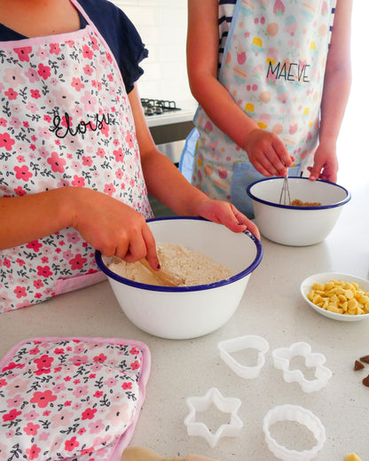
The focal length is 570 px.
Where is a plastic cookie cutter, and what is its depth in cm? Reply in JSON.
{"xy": [298, 418], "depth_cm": 57.6}
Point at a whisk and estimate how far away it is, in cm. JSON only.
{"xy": [285, 191], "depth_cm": 95.7}
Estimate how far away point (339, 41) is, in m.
1.050
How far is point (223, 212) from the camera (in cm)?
77.5
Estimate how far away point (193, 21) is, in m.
0.993
